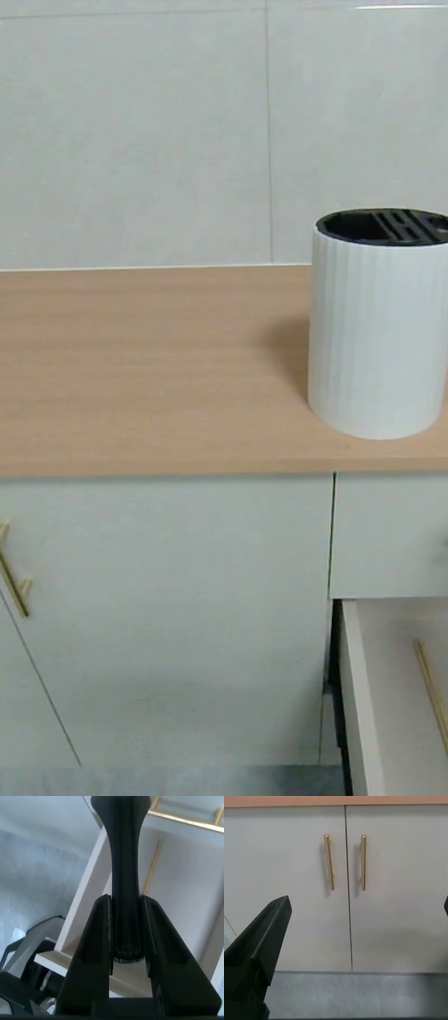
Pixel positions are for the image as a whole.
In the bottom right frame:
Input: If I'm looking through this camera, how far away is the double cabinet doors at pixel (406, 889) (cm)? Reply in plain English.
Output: The range from the camera to the double cabinet doors at pixel (406, 889) is 59.8 centimetres.
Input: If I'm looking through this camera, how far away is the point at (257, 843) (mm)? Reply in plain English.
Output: The estimated depth of the point at (257, 843) from the camera is 537 millimetres.
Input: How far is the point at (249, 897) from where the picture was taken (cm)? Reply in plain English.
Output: The point at (249, 897) appears at a camera distance of 66.0 centimetres.
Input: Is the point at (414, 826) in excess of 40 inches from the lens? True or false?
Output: False.
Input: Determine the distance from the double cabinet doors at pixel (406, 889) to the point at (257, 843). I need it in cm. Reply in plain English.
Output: The straight-line distance between the double cabinet doors at pixel (406, 889) and the point at (257, 843) is 41.5 centimetres.
